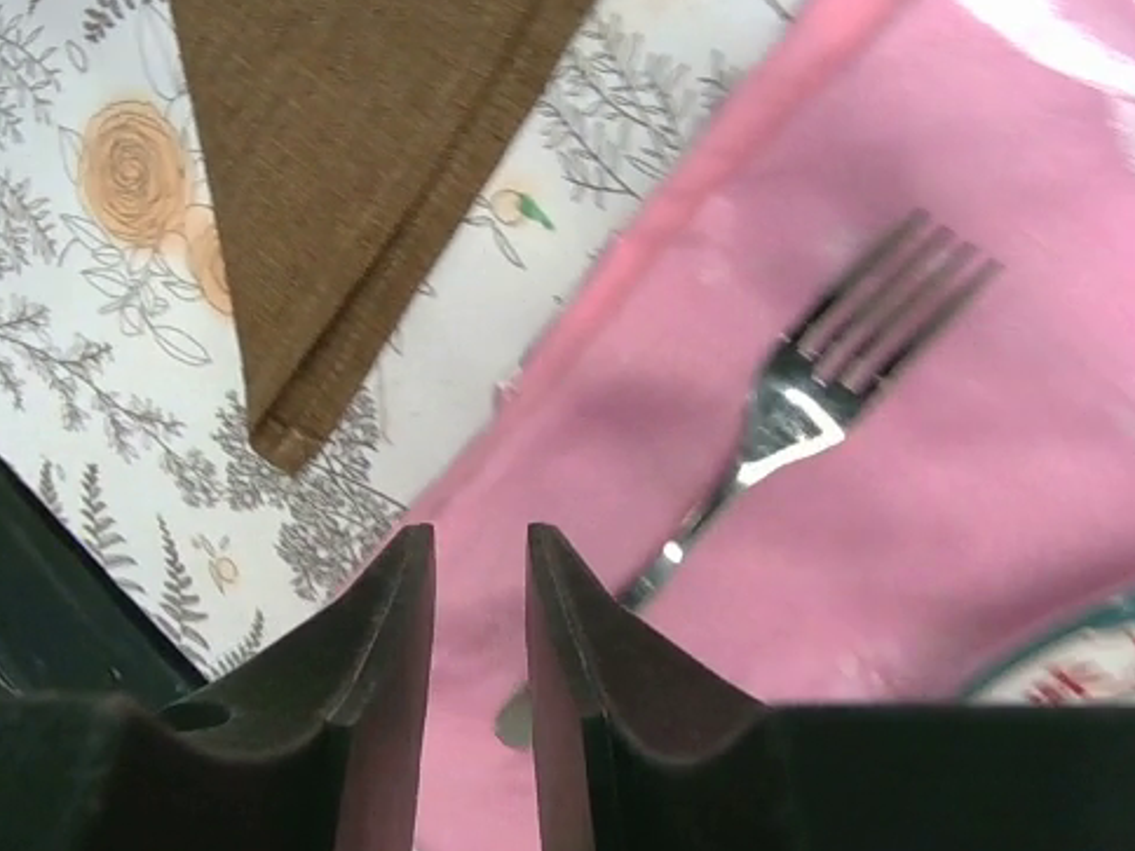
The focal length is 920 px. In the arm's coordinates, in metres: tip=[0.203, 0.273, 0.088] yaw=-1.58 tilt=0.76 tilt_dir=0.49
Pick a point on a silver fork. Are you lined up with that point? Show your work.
Silver fork: pixel (831, 364)
Where the gripper would land, going straight down: (602, 455)
Gap right in the picture ≈ 0.047 m
Gap up in the picture ≈ 0.022 m
Picture right, in the arm's axes = (cos(yaw), sin(yaw)) = (cos(-1.58), sin(-1.58)) = (-0.009, -1.000)
Picture up, in the arm's axes = (-sin(yaw), cos(yaw)) = (1.000, -0.009)
Move = gap right * picture right + gap up * picture up = 0.047 * (-0.009, -1.000) + 0.022 * (1.000, -0.009) = (0.022, -0.047) m
Target = tip + move = (0.203, 0.273) + (0.022, -0.047) = (0.225, 0.226) m
Distance to move = sqrt(0.022^2 + (-0.047)^2) = 0.052 m
Lined up (within 0.02 m)? 0.052 >= 0.02, so no
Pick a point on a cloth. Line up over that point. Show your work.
Cloth: pixel (378, 12)
Where the gripper would land, going straight down: (602, 455)
Gap right in the picture ≈ -0.057 m
Gap up in the picture ≈ 0.098 m
Picture right, in the arm's axes = (cos(yaw), sin(yaw)) = (cos(-1.58), sin(-1.58)) = (-0.009, -1.000)
Picture up, in the arm's axes = (-sin(yaw), cos(yaw)) = (1.000, -0.009)
Move = gap right * picture right + gap up * picture up = -0.057 * (-0.009, -1.000) + 0.098 * (1.000, -0.009) = (0.099, 0.056) m
Target = tip + move = (0.203, 0.273) + (0.099, 0.056) = (0.302, 0.329) m
Distance to move = sqrt(0.099^2 + 0.056^2) = 0.114 m
Lined up to begin with (within 0.02 m)? 0.114 >= 0.02, so no
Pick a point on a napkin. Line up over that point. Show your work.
Napkin: pixel (1009, 66)
Where the gripper would land, going straight down: (602, 455)
Gap right in the picture ≈ 0.073 m
Gap up in the picture ≈ 0.078 m
Picture right, in the arm's axes = (cos(yaw), sin(yaw)) = (cos(-1.58), sin(-1.58)) = (-0.009, -1.000)
Picture up, in the arm's axes = (-sin(yaw), cos(yaw)) = (1.000, -0.009)
Move = gap right * picture right + gap up * picture up = 0.073 * (-0.009, -1.000) + 0.078 * (1.000, -0.009) = (0.077, -0.074) m
Target = tip + move = (0.203, 0.273) + (0.077, -0.074) = (0.280, 0.199) m
Distance to move = sqrt(0.077^2 + (-0.074)^2) = 0.107 m
Lined up to begin with (within 0.02 m)? 0.107 >= 0.02, so no
